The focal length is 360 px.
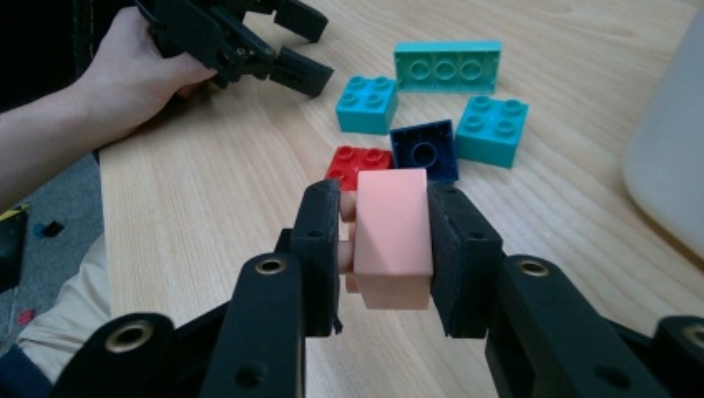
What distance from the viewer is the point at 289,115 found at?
0.261 metres

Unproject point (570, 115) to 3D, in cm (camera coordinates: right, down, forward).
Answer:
(12.8, -4.9, 20.8)

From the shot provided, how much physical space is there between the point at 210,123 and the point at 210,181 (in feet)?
0.202

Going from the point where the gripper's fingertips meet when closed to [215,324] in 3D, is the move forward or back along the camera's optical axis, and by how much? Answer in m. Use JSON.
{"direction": "back", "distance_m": 0.045}

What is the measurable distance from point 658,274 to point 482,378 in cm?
8.6

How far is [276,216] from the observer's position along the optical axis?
0.207m

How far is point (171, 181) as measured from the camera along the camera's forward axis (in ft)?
0.799

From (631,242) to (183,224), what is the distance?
23.3cm

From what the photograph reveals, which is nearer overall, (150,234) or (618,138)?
(618,138)

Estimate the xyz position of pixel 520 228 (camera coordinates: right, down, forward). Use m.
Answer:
(0.081, 0.014, 0.173)

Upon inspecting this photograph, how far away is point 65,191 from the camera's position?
1.294 meters

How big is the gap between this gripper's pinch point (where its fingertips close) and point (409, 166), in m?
0.090

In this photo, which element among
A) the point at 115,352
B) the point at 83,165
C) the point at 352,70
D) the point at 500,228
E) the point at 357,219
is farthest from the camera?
the point at 83,165

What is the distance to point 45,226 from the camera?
1180 millimetres

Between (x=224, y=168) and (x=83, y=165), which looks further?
(x=83, y=165)

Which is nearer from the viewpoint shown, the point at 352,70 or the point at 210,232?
the point at 210,232

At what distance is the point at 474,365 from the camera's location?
0.142 metres

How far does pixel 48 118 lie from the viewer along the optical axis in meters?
0.244

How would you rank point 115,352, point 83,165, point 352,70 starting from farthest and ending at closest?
point 83,165 → point 352,70 → point 115,352

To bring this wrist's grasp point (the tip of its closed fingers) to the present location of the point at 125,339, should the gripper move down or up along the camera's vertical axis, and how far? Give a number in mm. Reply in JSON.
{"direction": "down", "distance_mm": 16}

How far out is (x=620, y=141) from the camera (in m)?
0.191

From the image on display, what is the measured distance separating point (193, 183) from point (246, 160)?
3.8cm

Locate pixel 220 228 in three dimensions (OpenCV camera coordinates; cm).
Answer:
(-7.6, 1.7, 21.0)

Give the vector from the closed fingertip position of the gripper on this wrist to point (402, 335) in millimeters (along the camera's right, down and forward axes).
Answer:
(13, 52, 42)

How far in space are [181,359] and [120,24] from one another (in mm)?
268

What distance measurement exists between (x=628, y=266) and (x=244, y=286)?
0.163 metres

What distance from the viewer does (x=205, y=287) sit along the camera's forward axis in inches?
7.42
